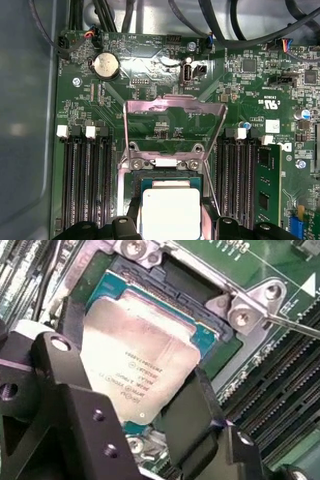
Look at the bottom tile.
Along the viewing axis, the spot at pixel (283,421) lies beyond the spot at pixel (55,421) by 9 centimetres.
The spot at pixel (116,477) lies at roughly 7 centimetres from the camera.
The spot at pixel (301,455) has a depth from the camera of 19 centimetres.
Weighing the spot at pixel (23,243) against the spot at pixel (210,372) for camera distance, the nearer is the spot at pixel (23,243).
